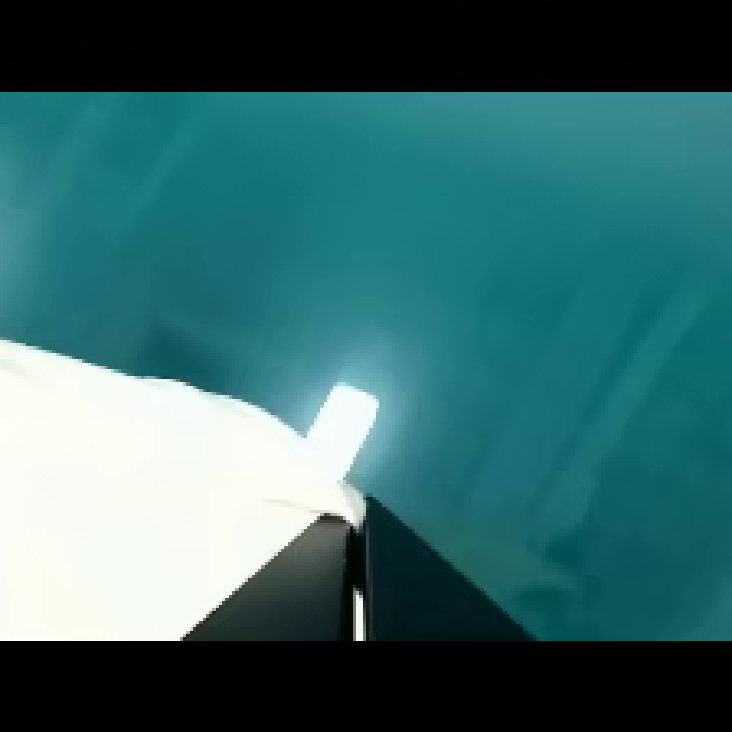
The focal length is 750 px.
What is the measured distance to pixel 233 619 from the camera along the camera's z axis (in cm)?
10.8
